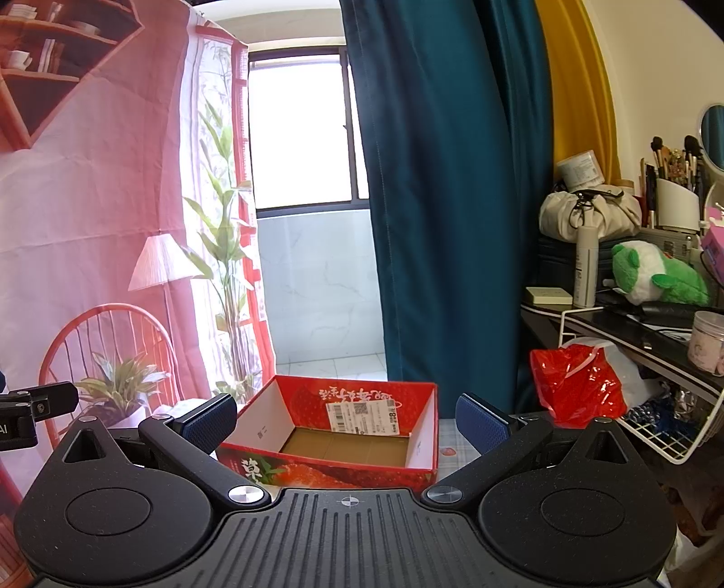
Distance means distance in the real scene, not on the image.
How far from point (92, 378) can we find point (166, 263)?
0.342 meters

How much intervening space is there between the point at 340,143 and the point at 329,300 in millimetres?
1086

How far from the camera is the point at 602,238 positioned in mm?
495

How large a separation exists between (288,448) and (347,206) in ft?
6.085

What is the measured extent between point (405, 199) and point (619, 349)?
1.472ft

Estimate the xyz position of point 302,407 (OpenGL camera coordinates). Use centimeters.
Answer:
(-8.2, -17.4, -62.4)

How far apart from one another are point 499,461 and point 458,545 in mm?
30

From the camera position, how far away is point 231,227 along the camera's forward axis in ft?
3.318

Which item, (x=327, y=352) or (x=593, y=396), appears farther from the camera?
(x=327, y=352)

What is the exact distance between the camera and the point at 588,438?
0.068m

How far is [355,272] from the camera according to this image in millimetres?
2212

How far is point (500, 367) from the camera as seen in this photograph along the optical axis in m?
0.614

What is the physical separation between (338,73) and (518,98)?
1.948m

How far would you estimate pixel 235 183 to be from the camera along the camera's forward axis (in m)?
1.017

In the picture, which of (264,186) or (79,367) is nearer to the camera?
(79,367)

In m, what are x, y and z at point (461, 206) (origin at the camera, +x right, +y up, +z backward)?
(0.198, 0.187, -0.535)

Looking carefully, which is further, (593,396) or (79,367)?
(79,367)

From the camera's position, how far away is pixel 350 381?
1.929ft

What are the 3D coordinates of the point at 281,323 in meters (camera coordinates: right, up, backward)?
(-0.434, -0.049, -2.258)

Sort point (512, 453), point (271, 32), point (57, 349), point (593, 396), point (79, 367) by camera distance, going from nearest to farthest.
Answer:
point (512, 453) < point (593, 396) < point (57, 349) < point (79, 367) < point (271, 32)

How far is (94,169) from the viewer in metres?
0.493

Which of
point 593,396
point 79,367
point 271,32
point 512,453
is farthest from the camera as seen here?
point 271,32

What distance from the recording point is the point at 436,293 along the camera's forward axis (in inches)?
24.36
